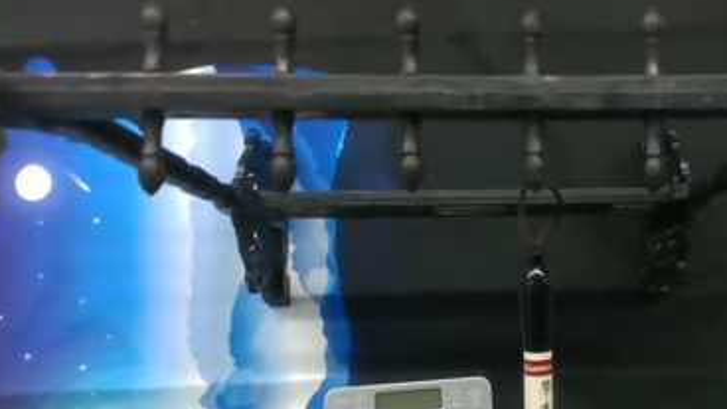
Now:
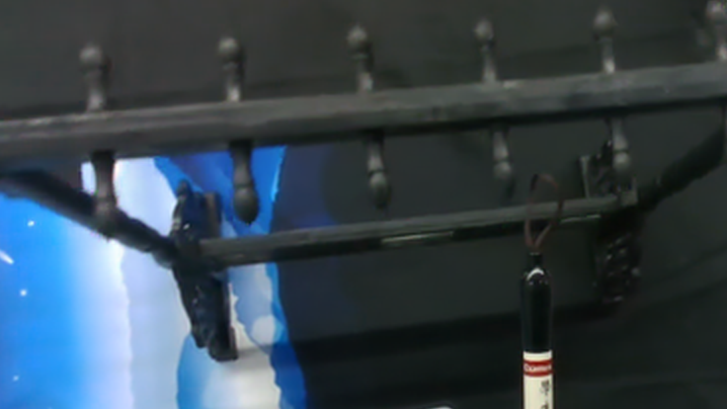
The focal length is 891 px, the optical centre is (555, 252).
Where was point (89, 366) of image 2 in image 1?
[151, 298]
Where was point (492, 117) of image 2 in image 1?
[528, 110]
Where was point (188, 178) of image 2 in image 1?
[258, 127]
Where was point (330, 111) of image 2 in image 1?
[371, 90]
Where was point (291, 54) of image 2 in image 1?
[368, 14]
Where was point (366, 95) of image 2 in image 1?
[408, 77]
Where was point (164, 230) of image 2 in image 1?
[227, 178]
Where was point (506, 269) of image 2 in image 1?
[557, 247]
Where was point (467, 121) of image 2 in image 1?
[504, 111]
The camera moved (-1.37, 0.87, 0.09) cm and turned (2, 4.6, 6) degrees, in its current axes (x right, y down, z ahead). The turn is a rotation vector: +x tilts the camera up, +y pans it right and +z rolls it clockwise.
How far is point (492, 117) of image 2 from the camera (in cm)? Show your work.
Same point in image 1: (528, 110)
Lens distortion: small
Corrected for the turn = (528, 110) rotated by (-2, -4.6, -6) degrees = (443, 148)
Parallax in x = 443 - 492 = -49 px
Pixels from centre = 443 - 555 = -112 px
Depth = (focal length · move right - pixels from centre · move ahead) / parallax = (891 · (-1.37) - (-112) · 0.09) / (-49) = (-1220.67 - (-10.08)) / (-49) = -1210.59 / (-49) = 24.7 cm
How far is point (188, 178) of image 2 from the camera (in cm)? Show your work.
Same point in image 1: (258, 127)
Lens distortion: small
Corrected for the turn = (258, 127) rotated by (-2, -4.6, -6) degrees = (167, 191)
Parallax in x = 167 - 188 = -21 px
Pixels from centre = 167 - 555 = -388 px
Depth = (focal length · move right - pixels from centre · move ahead) / parallax = (891 · (-1.37) - (-388) · 0.09) / (-21) = (-1220.67 - (-34.92)) / (-21) = -1185.75 / (-21) = 56.5 cm
